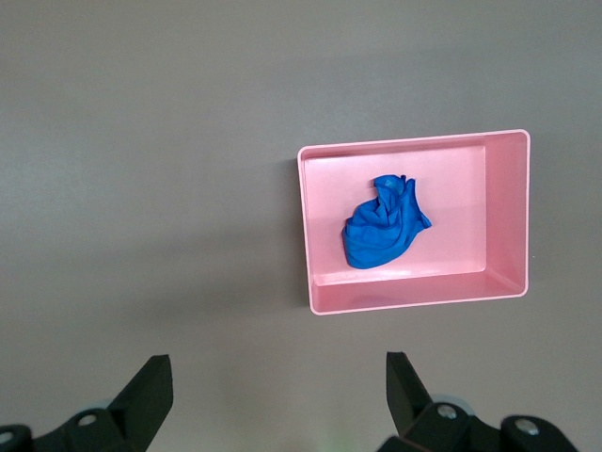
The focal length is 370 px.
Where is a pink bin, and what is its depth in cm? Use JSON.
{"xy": [471, 178], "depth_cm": 59.8}
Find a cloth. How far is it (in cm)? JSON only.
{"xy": [383, 226], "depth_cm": 58.8}
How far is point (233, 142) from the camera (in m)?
0.583
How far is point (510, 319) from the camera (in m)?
0.642
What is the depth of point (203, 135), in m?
0.581
